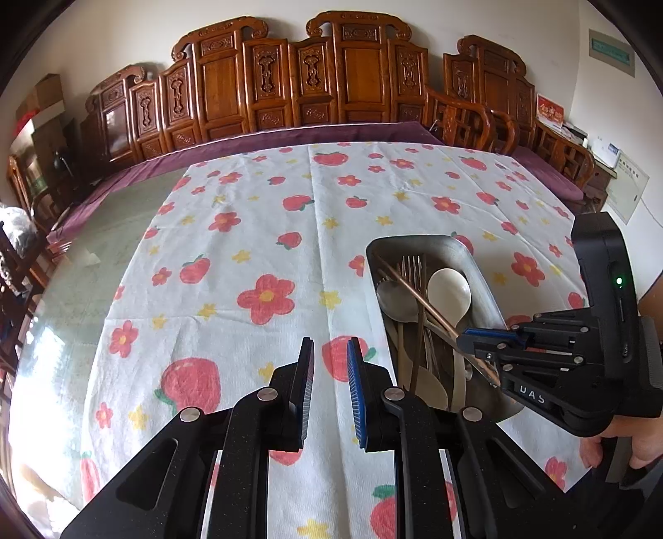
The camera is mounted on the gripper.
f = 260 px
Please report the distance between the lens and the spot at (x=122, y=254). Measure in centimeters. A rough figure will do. 36
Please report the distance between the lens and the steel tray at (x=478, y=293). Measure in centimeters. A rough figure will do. 24
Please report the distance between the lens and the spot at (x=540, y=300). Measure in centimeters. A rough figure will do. 27
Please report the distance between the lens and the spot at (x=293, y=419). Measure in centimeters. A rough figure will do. 7
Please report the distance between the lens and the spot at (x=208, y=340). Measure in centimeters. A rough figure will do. 25
